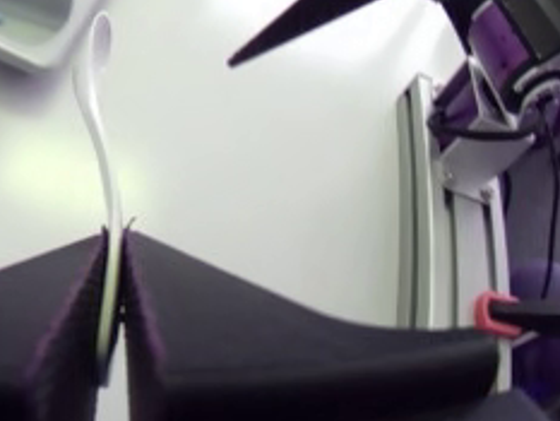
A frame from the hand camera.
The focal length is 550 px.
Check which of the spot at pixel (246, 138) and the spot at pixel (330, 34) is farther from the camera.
The spot at pixel (330, 34)
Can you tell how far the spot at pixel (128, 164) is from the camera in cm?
35 cm
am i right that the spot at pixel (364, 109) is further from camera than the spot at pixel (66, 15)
Yes
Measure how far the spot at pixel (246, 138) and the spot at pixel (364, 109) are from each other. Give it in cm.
13 cm
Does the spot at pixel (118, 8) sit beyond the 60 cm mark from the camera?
No
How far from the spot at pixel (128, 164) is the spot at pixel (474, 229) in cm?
26 cm
